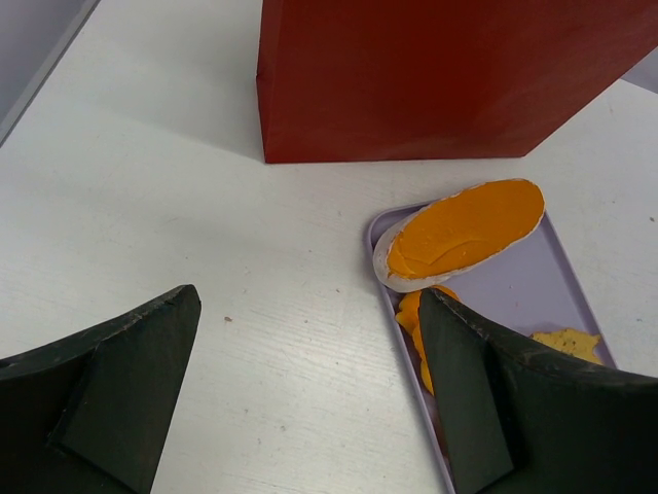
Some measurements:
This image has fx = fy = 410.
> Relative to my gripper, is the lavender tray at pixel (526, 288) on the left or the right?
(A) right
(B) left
A
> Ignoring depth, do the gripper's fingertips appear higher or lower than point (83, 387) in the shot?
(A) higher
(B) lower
A
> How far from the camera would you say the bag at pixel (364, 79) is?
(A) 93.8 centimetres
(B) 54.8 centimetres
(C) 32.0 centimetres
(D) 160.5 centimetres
C
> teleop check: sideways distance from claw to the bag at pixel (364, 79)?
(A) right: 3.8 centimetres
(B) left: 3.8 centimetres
A
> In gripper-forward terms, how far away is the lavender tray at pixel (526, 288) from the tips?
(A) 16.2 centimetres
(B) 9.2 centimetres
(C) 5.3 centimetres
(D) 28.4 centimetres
A
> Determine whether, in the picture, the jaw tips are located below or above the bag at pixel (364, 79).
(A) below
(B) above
A
